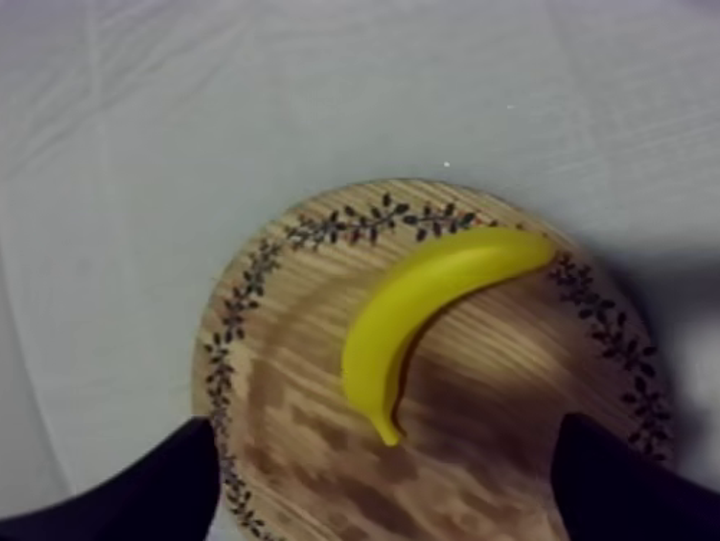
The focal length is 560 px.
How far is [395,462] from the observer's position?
1.112 feet

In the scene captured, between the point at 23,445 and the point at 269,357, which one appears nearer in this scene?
the point at 269,357

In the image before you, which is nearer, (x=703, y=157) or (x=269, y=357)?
(x=703, y=157)

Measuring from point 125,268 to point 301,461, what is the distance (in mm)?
212

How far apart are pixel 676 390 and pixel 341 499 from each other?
0.751 feet

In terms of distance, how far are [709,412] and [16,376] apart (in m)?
0.62

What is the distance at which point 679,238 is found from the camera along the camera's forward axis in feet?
0.84

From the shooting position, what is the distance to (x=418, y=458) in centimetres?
33.2

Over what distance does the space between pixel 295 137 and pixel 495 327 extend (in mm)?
169

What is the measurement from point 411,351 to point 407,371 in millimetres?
13

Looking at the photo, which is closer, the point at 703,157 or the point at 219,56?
the point at 703,157

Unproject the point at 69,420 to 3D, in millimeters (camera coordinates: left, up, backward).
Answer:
(301, -154, -505)

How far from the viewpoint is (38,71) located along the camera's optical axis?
455 mm

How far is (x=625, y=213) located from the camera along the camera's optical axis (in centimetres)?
26.8

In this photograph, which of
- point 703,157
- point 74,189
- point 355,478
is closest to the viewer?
point 703,157

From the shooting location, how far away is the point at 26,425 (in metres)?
0.51

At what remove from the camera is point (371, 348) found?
0.31 metres

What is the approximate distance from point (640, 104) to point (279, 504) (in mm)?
351

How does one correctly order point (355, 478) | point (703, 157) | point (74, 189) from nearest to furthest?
point (703, 157) → point (355, 478) → point (74, 189)

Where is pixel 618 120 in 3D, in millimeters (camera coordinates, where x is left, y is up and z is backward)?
(-135, 79, -262)

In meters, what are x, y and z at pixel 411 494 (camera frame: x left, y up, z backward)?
(-0.033, -0.145, -0.339)

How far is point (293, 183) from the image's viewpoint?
0.35 m

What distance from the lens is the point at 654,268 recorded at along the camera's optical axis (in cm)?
26.6
